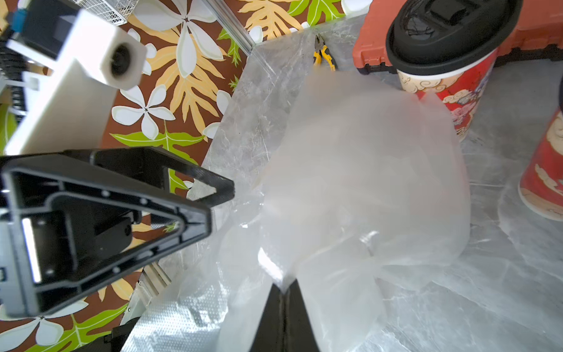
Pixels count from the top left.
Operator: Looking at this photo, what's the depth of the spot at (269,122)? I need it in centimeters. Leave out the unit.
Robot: 52.7
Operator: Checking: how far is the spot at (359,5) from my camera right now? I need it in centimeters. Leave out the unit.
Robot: 49.1
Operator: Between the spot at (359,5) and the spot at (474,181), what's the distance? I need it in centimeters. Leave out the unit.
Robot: 44.9
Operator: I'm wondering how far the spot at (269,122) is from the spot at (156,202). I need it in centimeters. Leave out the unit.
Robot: 44.8
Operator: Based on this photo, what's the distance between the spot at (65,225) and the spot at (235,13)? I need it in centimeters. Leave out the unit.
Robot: 75.4
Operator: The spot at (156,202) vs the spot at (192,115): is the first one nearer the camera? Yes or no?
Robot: Yes
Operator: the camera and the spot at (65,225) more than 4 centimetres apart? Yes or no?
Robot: Yes
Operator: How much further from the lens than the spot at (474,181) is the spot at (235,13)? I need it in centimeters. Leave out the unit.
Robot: 39.0
